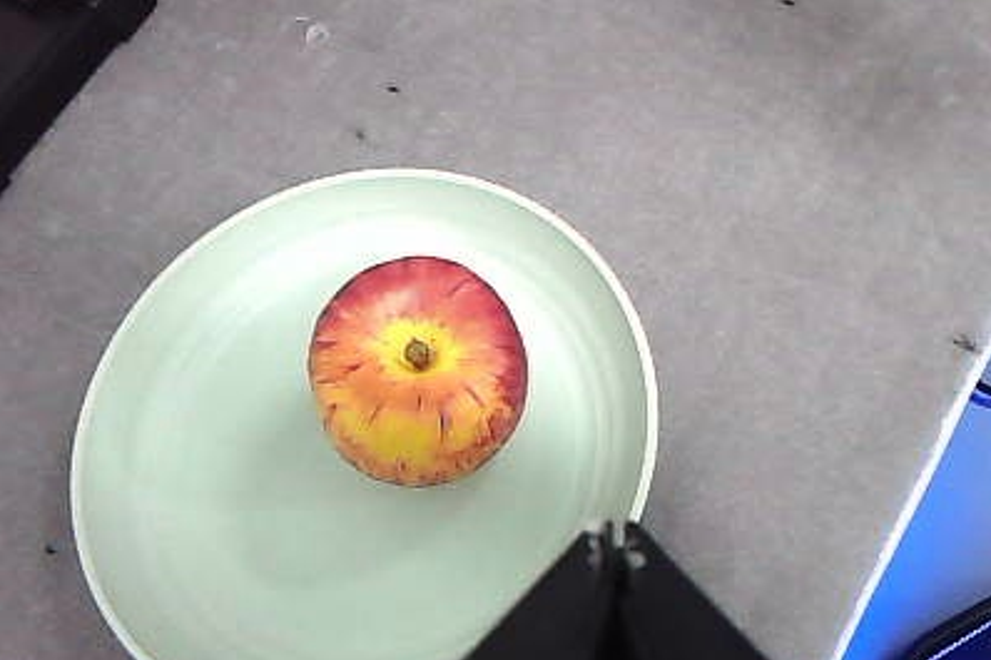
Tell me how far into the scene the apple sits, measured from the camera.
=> 13.1 inches
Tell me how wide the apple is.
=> 2.5 inches
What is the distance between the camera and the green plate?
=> 15.1 inches
